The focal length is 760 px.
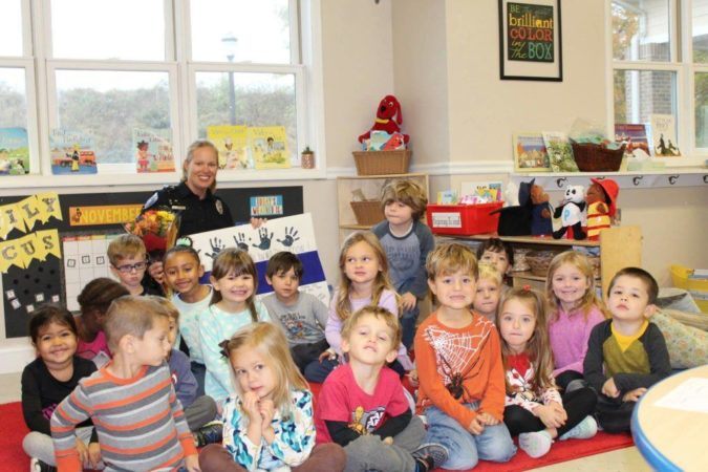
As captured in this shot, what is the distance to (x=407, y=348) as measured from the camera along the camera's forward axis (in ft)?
12.9

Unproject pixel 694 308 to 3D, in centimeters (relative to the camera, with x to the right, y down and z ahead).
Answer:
(188, 40, 417)

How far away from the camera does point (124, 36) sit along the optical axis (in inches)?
180

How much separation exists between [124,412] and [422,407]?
110 centimetres

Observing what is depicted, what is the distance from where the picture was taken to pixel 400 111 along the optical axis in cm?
505

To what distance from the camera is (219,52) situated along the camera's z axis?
15.7ft

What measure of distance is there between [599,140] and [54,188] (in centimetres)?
336

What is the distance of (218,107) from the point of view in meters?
4.79

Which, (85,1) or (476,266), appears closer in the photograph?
(476,266)

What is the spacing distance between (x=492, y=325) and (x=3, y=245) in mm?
2875

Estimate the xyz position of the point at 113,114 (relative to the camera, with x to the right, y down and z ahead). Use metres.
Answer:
(-1.44, -0.73, 4.54)

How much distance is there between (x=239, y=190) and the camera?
471 cm

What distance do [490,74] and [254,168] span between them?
1.60 metres

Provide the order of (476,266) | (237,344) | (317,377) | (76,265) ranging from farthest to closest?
(76,265), (317,377), (476,266), (237,344)

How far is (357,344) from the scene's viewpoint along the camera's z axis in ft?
7.97

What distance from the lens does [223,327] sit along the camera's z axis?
3025 millimetres

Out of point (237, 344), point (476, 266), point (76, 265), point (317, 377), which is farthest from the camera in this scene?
point (76, 265)

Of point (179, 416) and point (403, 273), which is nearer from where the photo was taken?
point (179, 416)

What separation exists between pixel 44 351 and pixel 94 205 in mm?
1880

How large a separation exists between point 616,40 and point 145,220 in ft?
11.6

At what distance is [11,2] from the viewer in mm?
4277

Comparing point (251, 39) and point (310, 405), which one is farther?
point (251, 39)

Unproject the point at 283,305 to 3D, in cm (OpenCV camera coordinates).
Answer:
(-34, 34, 365)
